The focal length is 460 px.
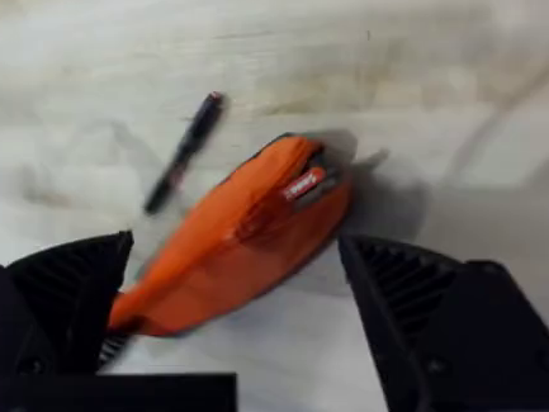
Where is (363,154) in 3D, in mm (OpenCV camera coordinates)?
(62, -37, 334)

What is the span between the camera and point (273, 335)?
38.7 cm

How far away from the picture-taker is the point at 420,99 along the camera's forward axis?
312 millimetres

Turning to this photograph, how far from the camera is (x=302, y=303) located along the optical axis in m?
0.371

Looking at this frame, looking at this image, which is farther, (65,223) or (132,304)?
(65,223)

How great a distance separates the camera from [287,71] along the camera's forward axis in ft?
1.151

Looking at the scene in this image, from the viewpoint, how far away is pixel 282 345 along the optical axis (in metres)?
0.385

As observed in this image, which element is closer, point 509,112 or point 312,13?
point 509,112

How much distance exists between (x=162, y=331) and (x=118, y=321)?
0.039 m

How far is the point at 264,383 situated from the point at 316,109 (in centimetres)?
23.1

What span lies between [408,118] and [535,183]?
0.084 metres

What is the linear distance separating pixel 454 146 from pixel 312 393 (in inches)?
8.56

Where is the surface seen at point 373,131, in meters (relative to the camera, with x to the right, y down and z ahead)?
(0.068, -0.052, 0.329)

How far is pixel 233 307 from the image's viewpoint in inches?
13.95

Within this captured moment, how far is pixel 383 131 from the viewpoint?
12.82 inches

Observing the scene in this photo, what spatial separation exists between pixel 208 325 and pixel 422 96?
10.21 inches

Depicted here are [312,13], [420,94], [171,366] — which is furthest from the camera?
[171,366]

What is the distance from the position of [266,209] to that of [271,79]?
0.131 meters

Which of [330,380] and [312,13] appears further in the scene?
[330,380]

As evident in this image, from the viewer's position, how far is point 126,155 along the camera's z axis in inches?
17.27

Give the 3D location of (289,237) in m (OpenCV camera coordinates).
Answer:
(0.009, 0.020, 0.296)

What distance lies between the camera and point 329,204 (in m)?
0.302

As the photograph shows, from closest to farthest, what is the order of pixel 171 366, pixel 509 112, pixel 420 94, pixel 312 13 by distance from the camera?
pixel 509 112 → pixel 420 94 → pixel 312 13 → pixel 171 366
